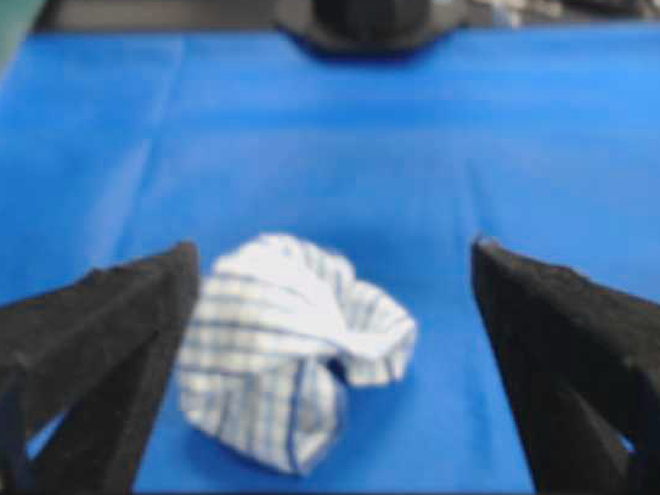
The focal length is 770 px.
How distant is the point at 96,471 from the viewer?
0.410 ft

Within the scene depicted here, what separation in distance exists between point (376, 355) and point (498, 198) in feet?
0.72

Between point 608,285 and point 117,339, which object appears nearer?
point 117,339

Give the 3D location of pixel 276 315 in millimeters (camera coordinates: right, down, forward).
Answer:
(-29, 37, 424)

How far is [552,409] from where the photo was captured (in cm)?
13.2

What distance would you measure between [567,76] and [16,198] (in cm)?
51.2

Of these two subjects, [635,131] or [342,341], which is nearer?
[342,341]

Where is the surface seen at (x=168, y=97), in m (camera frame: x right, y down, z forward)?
(-0.155, -0.143, 0.736)

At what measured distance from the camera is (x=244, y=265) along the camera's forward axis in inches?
17.17

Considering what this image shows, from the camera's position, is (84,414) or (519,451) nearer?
(84,414)

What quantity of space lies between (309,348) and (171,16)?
1.898 feet

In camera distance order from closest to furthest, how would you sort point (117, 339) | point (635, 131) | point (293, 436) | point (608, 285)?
point (117, 339) < point (293, 436) < point (608, 285) < point (635, 131)

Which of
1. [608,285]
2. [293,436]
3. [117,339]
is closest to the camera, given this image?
[117,339]

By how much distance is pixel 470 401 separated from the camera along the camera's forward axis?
1.494ft

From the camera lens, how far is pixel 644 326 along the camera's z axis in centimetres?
10.6

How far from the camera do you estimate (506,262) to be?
0.14 metres

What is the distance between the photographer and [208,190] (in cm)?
62.3

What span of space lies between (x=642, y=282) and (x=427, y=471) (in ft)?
0.70

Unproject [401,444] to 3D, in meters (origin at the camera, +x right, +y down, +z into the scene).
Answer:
(0.040, 0.110, 0.433)

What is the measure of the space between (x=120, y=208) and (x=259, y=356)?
9.63 inches

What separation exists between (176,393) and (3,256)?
0.653ft

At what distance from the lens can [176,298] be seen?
0.493 ft

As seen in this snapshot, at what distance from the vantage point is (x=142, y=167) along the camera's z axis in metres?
0.65
